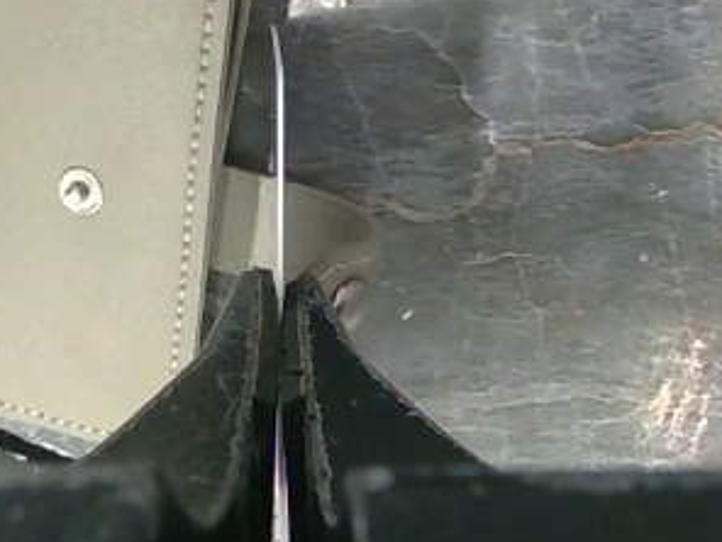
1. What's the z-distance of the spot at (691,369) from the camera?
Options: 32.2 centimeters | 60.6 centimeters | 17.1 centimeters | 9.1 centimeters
17.1 centimeters
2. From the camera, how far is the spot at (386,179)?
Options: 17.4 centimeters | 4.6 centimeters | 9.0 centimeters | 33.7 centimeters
17.4 centimeters
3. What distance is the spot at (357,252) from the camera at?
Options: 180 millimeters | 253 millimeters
180 millimeters
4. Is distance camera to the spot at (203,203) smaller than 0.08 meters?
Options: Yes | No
No
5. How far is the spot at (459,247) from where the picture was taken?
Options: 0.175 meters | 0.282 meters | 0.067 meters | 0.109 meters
0.175 meters
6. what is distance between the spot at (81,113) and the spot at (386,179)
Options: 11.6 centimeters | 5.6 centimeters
5.6 centimeters
